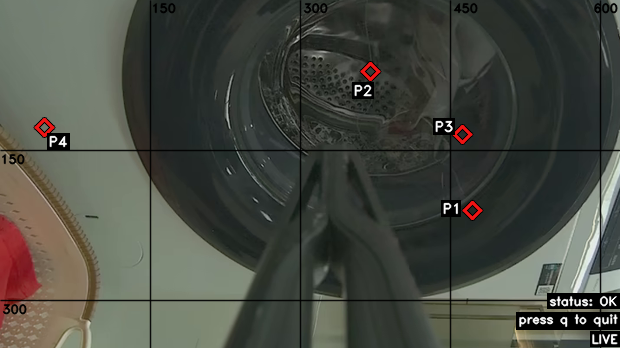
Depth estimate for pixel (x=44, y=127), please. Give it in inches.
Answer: 19.1in
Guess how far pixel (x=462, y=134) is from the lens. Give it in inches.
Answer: 17.6in
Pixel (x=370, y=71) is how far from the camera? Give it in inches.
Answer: 17.6in
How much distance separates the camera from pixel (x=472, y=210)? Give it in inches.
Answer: 18.9in
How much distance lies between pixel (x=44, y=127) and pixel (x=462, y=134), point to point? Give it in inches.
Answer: 18.6in
